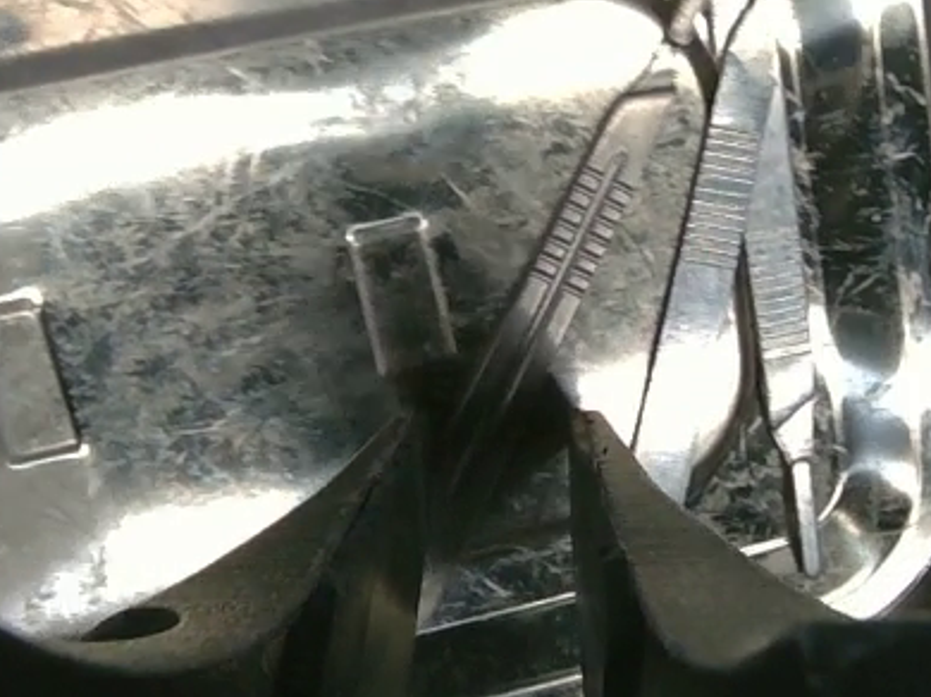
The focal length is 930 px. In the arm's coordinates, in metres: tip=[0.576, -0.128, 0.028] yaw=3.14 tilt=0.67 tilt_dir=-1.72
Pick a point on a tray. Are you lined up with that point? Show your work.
Tray: at (158, 17)
Going straight down, the gripper lands at: (497, 402)
Offset right in the picture ~ -0.050 m
Offset up in the picture ~ 0.062 m
Picture right, in the arm's axes = (cos(yaw), sin(yaw)) = (cos(3.14), sin(3.14)) = (-1.000, 0.002)
Picture up, in the arm's axes = (-sin(yaw), cos(yaw)) = (-0.002, -1.000)
Move = offset right * picture right + offset up * picture up = -0.050 * (-1.000, 0.002) + 0.062 * (-0.002, -1.000) = (0.050, -0.062) m
New position = tip + move = (0.576, -0.128) + (0.050, -0.062) = (0.626, -0.190) m
Distance to move = sqrt(0.050**2 + (-0.062)**2) = 0.080 m
Lined up (within 0.02 m)? 0.080 >= 0.02, so no
